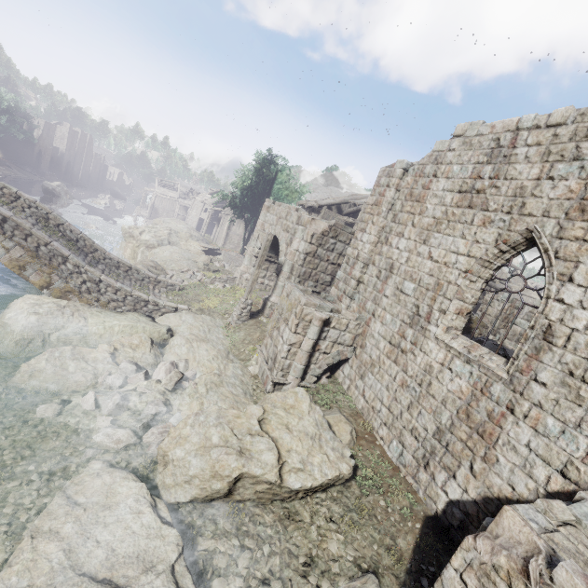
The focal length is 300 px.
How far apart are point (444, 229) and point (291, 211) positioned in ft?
33.2

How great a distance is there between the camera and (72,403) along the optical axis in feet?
28.9

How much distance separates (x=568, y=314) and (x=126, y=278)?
18.5 meters

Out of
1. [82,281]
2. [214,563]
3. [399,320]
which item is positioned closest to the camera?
[214,563]

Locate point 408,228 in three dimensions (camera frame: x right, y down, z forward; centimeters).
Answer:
(390, -222, 1017)

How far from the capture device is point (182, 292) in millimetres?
18332

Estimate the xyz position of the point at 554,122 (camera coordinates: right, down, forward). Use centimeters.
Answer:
(601, -395, 690)

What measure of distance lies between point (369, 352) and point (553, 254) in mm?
5801

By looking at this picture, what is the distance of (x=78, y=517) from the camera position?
573cm

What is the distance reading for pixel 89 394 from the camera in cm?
885

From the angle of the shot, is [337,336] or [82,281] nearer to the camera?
[337,336]

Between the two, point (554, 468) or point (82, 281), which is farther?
point (82, 281)

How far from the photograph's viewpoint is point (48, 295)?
1264 centimetres

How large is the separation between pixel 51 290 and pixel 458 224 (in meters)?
15.6

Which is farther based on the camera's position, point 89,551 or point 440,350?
point 440,350

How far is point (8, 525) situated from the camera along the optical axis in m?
5.66

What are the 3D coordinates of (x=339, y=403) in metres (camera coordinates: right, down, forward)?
(1.58, 3.79, 10.34)

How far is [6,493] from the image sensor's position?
20.3ft

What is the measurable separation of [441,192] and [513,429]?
6.74m

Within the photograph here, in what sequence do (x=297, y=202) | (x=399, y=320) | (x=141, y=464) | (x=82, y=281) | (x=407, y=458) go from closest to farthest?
(x=141, y=464) → (x=407, y=458) → (x=399, y=320) → (x=82, y=281) → (x=297, y=202)

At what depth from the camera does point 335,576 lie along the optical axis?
575cm

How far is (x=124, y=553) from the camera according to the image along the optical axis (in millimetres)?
5249

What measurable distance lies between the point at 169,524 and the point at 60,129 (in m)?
91.8
